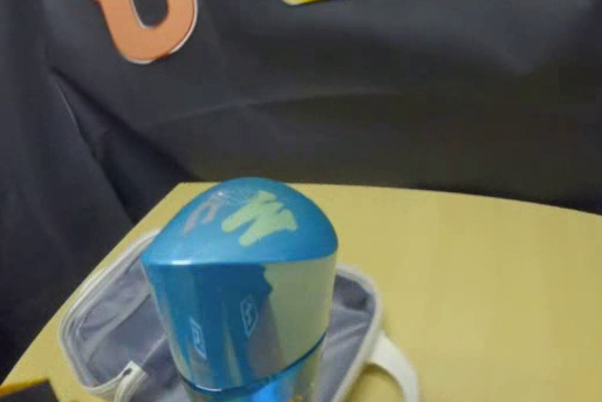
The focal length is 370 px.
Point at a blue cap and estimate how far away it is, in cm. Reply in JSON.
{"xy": [240, 258], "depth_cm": 6.1}
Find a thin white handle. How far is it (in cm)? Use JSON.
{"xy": [385, 358], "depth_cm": 35.6}
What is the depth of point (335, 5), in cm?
42.9
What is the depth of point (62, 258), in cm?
91.7
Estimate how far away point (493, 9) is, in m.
0.30
